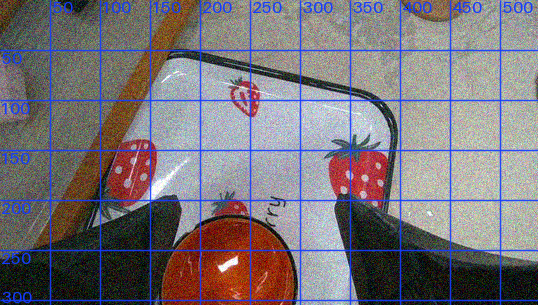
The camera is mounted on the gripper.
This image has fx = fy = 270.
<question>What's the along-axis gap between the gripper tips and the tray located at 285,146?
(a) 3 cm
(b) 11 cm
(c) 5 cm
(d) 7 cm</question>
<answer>(b)</answer>
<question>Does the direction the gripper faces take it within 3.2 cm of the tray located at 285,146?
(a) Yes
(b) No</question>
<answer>(b)</answer>
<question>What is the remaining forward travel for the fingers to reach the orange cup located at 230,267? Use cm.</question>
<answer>1 cm</answer>
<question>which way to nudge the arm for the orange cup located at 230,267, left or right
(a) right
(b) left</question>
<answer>(b)</answer>
